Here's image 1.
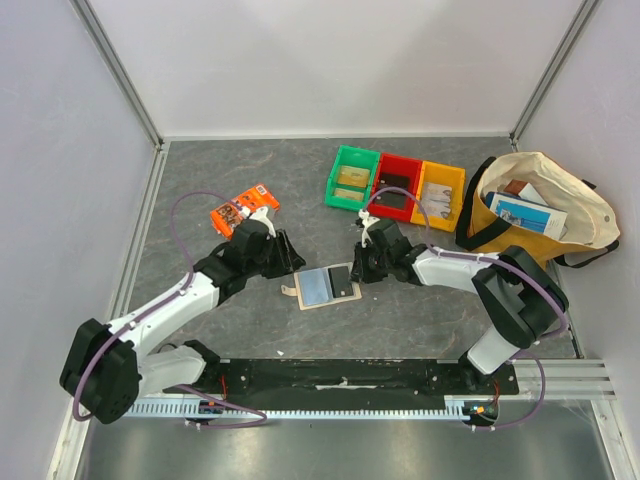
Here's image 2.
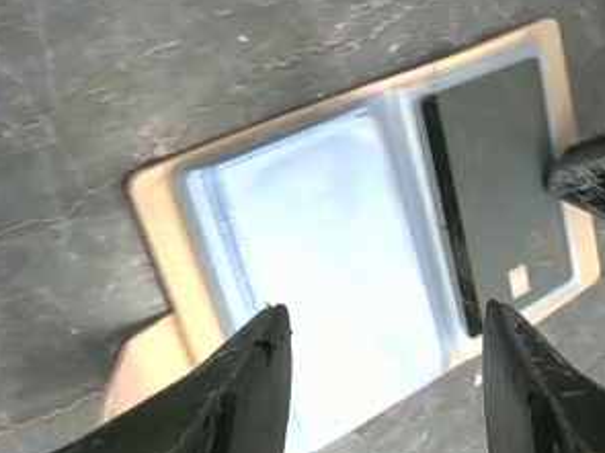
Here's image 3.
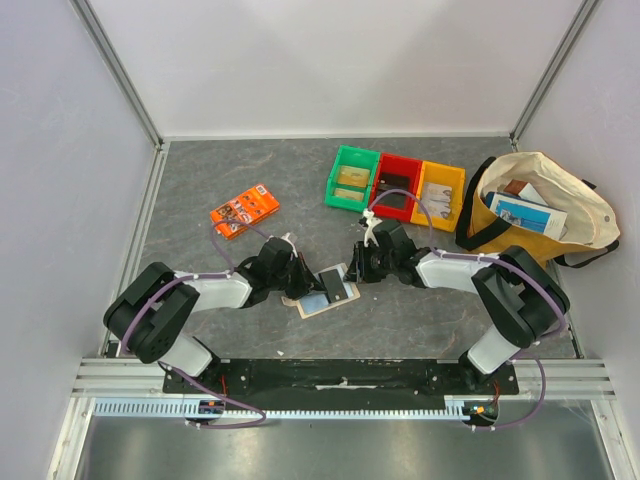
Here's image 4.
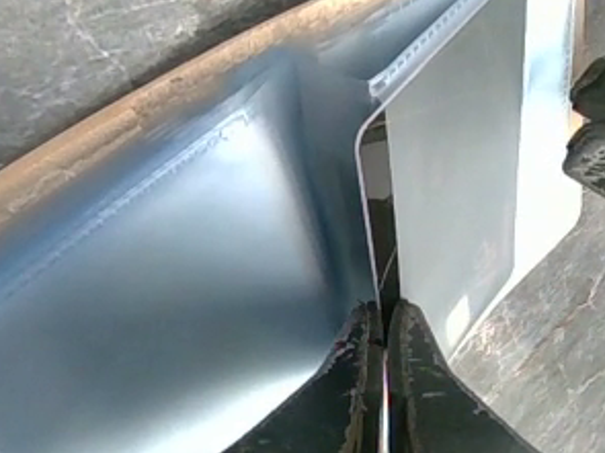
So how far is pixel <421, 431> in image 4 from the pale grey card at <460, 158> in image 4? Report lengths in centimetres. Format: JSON {"value_cm": 7.2}
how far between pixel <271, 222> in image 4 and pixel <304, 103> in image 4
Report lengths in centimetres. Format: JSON {"value_cm": 1.9}
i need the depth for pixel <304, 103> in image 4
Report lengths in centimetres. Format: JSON {"value_cm": 12.2}
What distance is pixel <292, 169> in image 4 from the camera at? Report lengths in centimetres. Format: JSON {"value_cm": 12.4}
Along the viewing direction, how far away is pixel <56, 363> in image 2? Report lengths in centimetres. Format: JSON {"value_cm": 22.2}
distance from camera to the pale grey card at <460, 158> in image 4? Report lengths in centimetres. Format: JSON {"value_cm": 14.8}
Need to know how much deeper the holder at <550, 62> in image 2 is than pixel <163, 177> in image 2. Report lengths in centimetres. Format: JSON {"value_cm": 5.5}
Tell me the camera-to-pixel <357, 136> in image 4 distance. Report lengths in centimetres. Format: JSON {"value_cm": 12.0}
